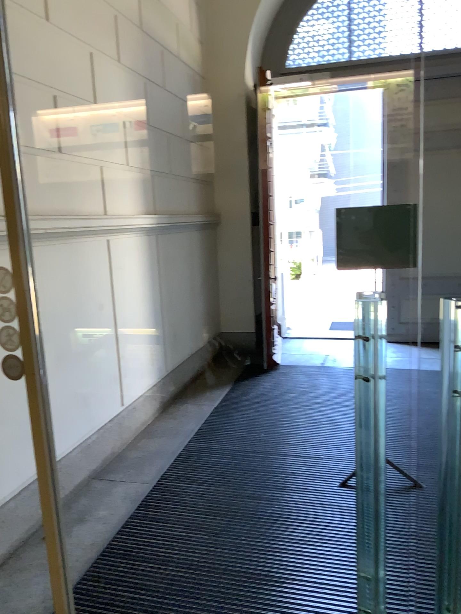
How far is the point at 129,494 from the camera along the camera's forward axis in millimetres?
3344

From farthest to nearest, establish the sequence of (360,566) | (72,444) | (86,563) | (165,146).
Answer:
(165,146) → (72,444) → (86,563) → (360,566)

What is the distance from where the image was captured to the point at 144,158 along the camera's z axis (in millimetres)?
4418

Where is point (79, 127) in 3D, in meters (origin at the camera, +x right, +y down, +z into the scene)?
(-1.03, -1.19, 3.50)

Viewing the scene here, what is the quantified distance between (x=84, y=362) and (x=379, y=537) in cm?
223

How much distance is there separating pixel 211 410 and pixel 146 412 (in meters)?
0.64

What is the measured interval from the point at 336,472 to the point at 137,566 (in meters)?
1.50

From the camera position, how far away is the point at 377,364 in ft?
5.01

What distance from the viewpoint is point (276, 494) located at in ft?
10.8

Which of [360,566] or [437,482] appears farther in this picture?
[437,482]

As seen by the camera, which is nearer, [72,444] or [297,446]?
[72,444]

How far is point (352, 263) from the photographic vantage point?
3324 millimetres

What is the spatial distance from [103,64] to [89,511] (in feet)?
10.3

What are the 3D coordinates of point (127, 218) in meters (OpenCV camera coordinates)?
(-0.84, -0.68, 4.20)

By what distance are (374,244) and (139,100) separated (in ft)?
7.81

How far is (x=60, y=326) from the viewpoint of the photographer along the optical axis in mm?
3277

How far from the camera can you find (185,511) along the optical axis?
3.15m

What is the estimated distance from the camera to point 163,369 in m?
4.84

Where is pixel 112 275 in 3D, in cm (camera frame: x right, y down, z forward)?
(-90, -19, 395)

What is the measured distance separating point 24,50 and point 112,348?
211 centimetres

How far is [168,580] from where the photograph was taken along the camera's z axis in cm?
257

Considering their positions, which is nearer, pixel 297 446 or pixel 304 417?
pixel 297 446

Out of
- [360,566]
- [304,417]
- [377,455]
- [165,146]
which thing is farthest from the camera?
[165,146]
